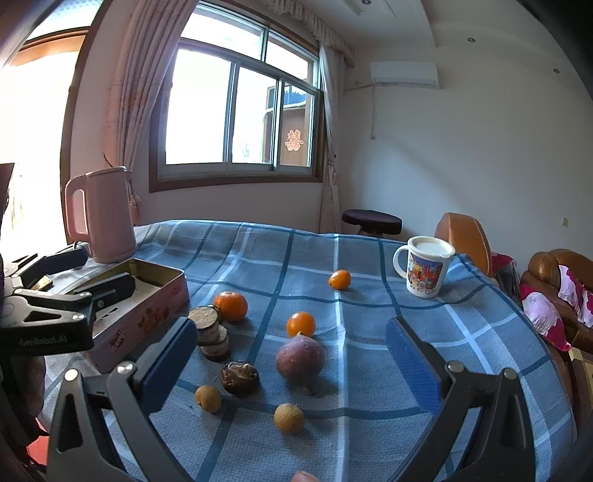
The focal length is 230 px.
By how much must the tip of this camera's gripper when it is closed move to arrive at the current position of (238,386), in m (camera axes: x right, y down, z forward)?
(-0.049, 0.087, 0.052)

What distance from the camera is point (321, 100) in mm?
2092

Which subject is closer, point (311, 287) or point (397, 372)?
point (397, 372)

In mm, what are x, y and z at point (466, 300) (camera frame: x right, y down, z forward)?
(323, 85, 314)

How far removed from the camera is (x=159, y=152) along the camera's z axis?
107.3 cm

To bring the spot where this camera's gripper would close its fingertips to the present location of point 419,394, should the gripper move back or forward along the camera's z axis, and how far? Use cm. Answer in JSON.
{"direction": "back", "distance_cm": 6.4}

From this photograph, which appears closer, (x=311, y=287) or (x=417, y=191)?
(x=311, y=287)

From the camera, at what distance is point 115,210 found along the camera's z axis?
421 mm

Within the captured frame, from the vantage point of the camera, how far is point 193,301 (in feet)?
1.077

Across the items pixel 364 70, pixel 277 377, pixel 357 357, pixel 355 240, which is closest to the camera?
pixel 277 377

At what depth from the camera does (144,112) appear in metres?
0.805

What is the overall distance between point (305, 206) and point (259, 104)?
1160mm

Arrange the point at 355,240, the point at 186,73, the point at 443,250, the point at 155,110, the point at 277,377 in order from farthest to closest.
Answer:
1. the point at 186,73
2. the point at 155,110
3. the point at 355,240
4. the point at 443,250
5. the point at 277,377

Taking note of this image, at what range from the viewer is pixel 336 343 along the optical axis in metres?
0.263

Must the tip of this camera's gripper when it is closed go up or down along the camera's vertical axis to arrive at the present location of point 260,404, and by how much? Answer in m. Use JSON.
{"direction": "down", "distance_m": 0.106}

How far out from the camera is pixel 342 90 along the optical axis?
2168mm

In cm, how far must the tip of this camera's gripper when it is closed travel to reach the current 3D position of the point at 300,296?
24.4

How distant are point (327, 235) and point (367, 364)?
0.342 metres

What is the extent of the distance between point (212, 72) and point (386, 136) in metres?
1.913

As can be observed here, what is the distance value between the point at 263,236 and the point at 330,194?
2150mm

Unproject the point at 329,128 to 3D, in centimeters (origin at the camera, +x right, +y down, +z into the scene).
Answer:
(43.5, -136.7, 218.1)

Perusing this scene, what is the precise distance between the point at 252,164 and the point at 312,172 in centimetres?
86.2

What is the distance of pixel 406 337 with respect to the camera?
8.6 cm

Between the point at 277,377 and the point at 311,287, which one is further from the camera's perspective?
the point at 311,287

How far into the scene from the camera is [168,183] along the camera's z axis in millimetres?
1171

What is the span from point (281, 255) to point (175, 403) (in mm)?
364

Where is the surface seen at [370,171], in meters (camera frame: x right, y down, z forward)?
(0.933, -0.962, 2.401)
